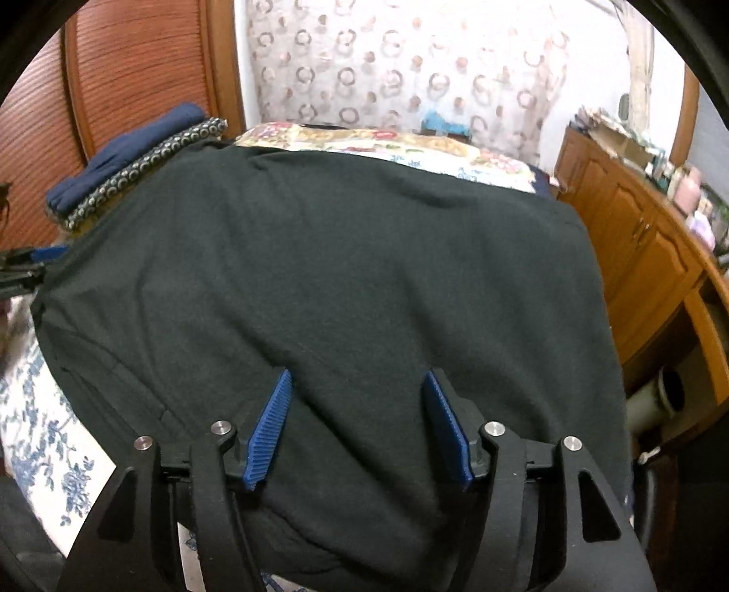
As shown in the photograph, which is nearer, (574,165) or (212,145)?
(212,145)

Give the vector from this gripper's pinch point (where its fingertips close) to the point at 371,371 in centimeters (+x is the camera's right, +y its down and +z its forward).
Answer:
(0.5, -0.5, -0.7)

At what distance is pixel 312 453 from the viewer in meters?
0.10

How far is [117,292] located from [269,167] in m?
0.21

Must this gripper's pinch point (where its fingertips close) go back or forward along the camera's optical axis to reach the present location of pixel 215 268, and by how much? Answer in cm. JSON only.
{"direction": "forward", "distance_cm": 4.6}

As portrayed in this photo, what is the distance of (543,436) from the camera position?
0.09 metres

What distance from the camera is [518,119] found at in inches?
53.77

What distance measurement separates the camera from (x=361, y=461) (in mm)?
99

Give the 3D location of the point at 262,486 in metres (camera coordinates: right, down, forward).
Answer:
(-0.038, 0.074, 0.090)

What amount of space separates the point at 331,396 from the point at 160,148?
416mm

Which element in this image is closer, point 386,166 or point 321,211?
point 321,211

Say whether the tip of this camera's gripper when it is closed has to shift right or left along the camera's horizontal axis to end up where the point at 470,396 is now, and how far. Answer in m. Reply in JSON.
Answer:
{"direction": "right", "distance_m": 0.049}

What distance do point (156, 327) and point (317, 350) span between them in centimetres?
10.6

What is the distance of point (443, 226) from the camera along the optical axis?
7.47 inches

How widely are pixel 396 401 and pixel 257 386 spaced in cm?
6.2

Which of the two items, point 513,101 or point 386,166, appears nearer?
point 386,166

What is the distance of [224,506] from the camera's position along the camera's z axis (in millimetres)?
44

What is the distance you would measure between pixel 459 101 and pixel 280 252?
77.75 inches

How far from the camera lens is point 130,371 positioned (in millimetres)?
118

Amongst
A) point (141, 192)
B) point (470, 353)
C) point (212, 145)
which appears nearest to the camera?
point (470, 353)

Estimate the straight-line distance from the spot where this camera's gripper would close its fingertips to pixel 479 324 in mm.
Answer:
67

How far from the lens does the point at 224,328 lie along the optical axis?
0.14 metres

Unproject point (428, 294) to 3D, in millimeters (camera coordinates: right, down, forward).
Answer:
(39, -4, 150)

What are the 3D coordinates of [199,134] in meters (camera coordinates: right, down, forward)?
(-0.249, -0.264, 0.334)

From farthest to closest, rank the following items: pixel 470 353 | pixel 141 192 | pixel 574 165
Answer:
pixel 574 165
pixel 141 192
pixel 470 353

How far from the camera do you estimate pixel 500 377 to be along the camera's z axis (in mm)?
114

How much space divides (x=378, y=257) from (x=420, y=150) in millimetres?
1122
